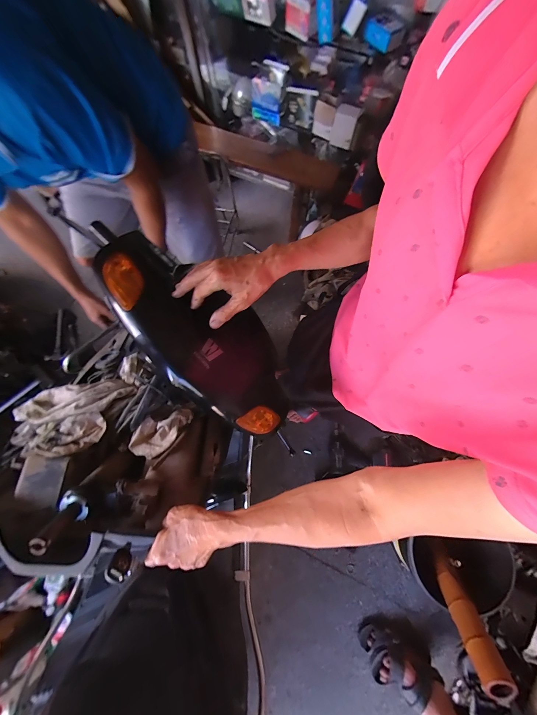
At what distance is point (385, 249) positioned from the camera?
0.918ft

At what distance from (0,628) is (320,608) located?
116.2cm

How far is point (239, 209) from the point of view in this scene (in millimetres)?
1509

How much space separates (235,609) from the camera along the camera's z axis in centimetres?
80.8

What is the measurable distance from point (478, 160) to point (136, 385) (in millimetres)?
588

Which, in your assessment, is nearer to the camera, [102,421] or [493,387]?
[493,387]

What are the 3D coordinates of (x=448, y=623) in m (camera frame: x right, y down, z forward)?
(0.699, 1.039, 1.041)

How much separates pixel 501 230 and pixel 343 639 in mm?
1467

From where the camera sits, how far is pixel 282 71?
109.4cm

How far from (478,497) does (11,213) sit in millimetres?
1029

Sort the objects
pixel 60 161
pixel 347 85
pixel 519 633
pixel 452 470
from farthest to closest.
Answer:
1. pixel 347 85
2. pixel 519 633
3. pixel 60 161
4. pixel 452 470

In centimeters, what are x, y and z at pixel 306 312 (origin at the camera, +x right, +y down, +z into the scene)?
(20.1, -23.5, 139.5)

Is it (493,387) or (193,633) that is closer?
(493,387)

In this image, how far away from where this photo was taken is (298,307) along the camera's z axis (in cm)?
140.6

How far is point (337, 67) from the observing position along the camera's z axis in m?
1.174

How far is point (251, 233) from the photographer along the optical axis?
1.559 m

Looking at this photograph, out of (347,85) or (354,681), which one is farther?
(347,85)

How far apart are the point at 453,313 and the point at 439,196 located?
0.275 feet

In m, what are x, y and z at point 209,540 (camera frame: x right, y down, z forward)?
(-0.075, 0.233, 0.341)

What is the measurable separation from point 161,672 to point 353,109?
6.092 ft

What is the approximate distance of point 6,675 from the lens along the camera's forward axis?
0.902m

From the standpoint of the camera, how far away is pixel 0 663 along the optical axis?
915 millimetres

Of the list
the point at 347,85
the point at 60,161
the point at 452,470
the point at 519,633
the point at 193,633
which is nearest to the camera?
the point at 452,470
